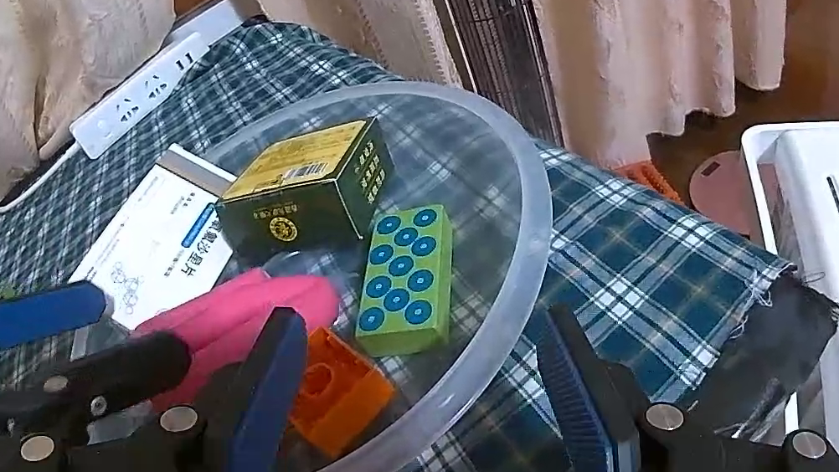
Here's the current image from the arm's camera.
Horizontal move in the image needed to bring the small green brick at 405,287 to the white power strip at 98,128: left.
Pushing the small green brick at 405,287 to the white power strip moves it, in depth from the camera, farther
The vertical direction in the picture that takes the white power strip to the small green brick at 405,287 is down.
